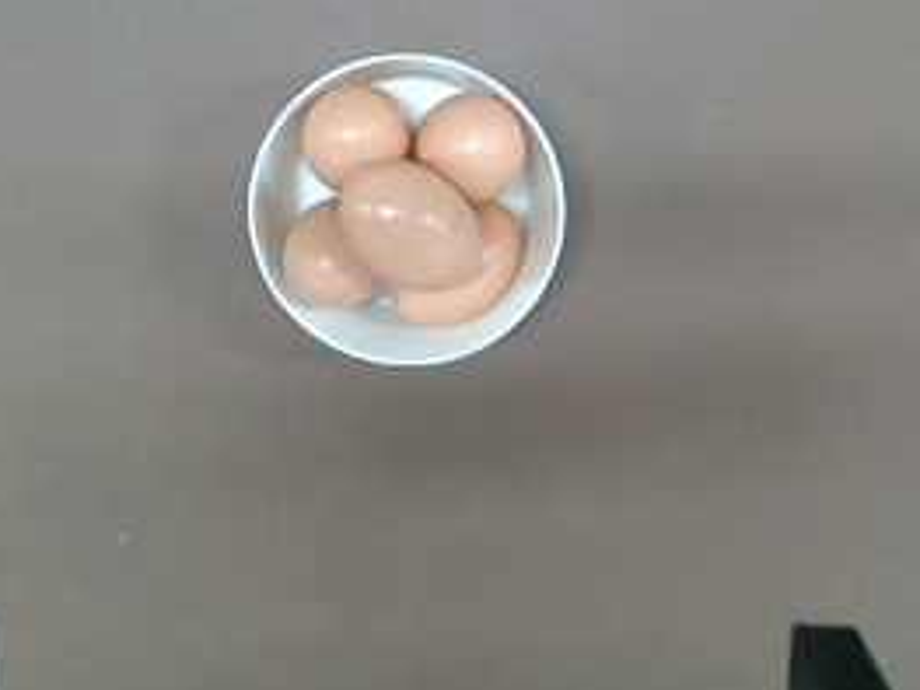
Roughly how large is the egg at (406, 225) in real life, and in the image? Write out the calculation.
Actual size ≈ 4.8 cm
Endpoints: (344, 225), (477, 225)
Apparent size = 477 - 344 = 133 px
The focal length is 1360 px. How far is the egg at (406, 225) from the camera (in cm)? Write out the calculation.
Distance from the camera = focal length · actual size / apparent size = 1360 · 4.8 / 133 = 49.1 cm
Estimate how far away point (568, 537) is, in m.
0.577
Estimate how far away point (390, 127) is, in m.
0.502
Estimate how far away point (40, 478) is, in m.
0.571
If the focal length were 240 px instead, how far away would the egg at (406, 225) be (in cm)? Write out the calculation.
Distance from the camera = focal length · actual size / apparent size = 240 · 4.8 / 133 = 8.7 cm
